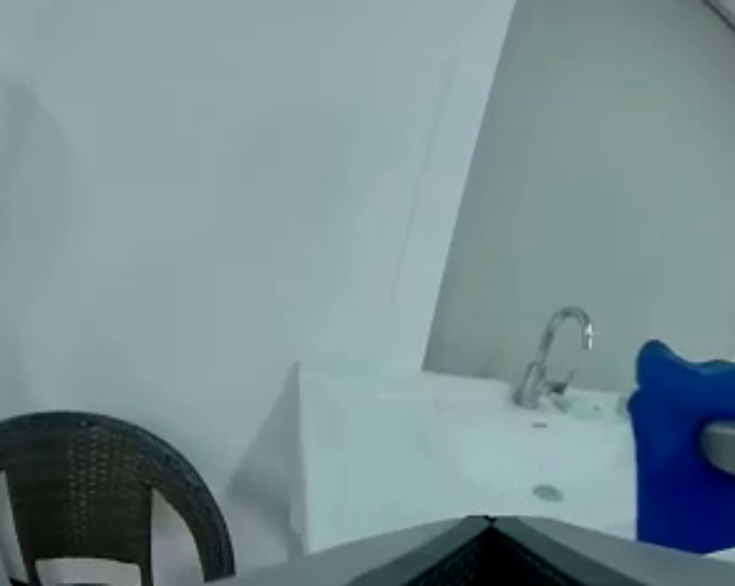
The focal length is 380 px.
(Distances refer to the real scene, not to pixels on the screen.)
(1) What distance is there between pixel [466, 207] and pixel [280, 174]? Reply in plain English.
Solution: The straight-line distance between pixel [466, 207] and pixel [280, 174] is 45.5 centimetres.
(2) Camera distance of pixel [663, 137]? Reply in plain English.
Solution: The estimated depth of pixel [663, 137] from the camera is 104.0 centimetres.
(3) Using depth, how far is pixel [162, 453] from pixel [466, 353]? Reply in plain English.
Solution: The Euclidean distance from pixel [162, 453] to pixel [466, 353] measures 72.3 centimetres.
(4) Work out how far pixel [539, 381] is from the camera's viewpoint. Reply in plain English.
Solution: The camera is separated from pixel [539, 381] by 76.1 centimetres.
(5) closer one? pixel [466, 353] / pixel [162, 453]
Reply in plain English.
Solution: Of the two, pixel [466, 353] and pixel [162, 453], the one nearest the camera is pixel [162, 453].
